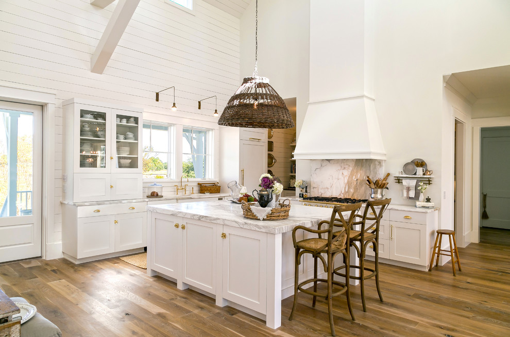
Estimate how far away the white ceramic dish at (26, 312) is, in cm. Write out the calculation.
Edges: (12, 315), (34, 315)
True span: about 11.8 cm
Apparent span = 34 - 12 = 22 px
Focal length: about 330 px
Depth = focal length * true span / apparent span = 330 * 11.8 / 22 = 177.0 cm
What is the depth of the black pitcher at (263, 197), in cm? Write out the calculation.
Edges: (252, 194), (272, 194)
True span: about 18.8 cm
Apparent span = 272 - 252 = 20 px
Depth = focal length * true span / apparent span = 330 * 18.8 / 20 = 310.2 cm
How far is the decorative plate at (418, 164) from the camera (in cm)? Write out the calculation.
Edges: (413, 159), (425, 170)
True span: about 25.5 cm
Apparent span = sqrt((425 - 413)^2 + (170 - 159)^2) = 16 px
Depth = focal length * true span / apparent span = 330 * 25.5 / 16 = 525.9 cm
